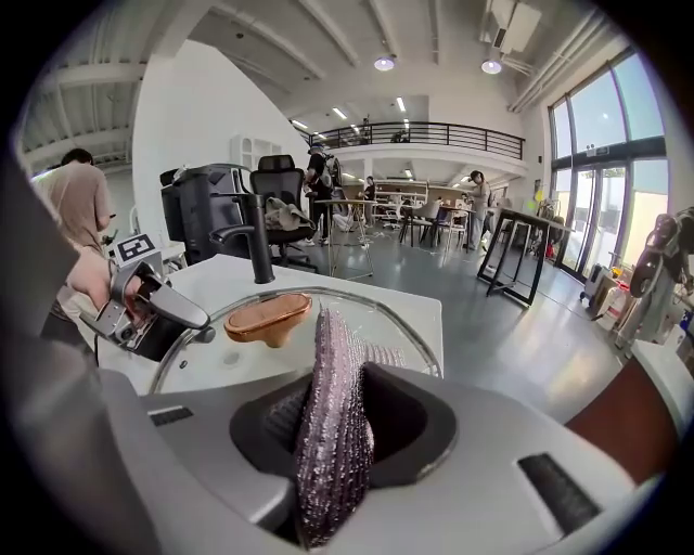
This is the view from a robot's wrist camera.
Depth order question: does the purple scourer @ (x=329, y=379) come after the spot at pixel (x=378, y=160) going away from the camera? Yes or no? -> no
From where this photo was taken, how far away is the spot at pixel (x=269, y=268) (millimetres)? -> approx. 321 millimetres
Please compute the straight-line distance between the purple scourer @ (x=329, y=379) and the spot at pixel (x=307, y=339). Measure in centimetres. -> approx. 11.7 centimetres
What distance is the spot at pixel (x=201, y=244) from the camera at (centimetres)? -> approx. 106.7 centimetres
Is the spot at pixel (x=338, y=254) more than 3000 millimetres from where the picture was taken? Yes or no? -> no
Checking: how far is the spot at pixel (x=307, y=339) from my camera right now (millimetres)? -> approx. 192 millimetres
